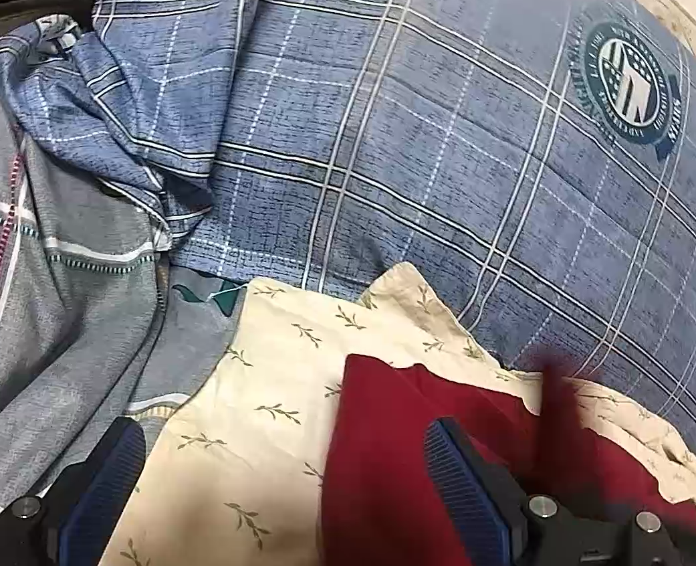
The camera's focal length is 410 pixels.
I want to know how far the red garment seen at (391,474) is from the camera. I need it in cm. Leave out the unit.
18.0
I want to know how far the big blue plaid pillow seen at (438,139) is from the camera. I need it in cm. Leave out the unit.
31.5
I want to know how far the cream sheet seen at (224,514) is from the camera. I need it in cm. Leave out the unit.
16.2
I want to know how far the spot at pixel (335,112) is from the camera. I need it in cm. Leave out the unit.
30.2
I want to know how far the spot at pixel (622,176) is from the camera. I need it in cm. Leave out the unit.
32.2
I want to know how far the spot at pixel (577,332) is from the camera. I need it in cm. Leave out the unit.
34.8
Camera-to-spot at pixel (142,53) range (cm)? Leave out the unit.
27.5
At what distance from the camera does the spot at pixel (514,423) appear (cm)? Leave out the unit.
27.9
